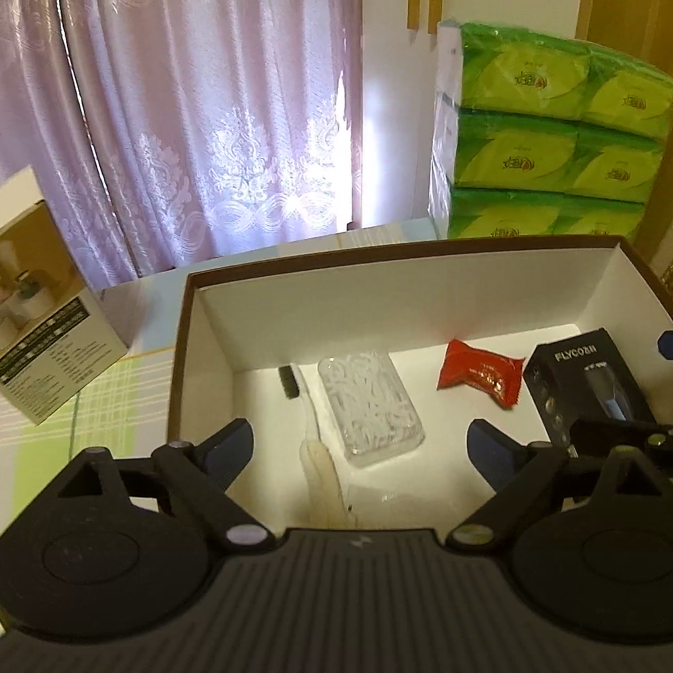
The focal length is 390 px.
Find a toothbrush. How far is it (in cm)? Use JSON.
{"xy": [307, 408], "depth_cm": 29.6}
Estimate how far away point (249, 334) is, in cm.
28.1
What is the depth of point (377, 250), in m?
0.244
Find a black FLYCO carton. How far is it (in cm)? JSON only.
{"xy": [589, 386], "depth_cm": 25.7}
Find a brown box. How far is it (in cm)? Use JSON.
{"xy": [180, 356], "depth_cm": 19.5}
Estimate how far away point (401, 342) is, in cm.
32.0
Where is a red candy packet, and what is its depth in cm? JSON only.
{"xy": [480, 373], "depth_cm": 28.9}
